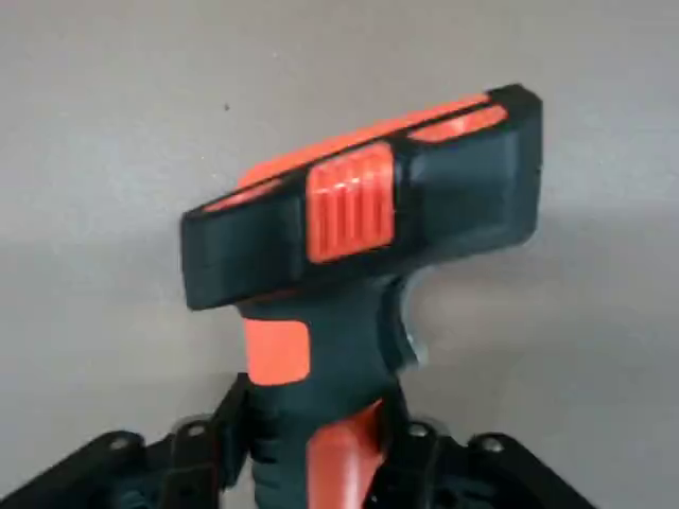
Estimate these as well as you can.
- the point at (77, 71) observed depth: 15 cm
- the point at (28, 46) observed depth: 15 cm
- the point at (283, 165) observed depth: 11 cm
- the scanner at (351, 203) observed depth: 10 cm
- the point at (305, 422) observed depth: 12 cm
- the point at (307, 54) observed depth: 15 cm
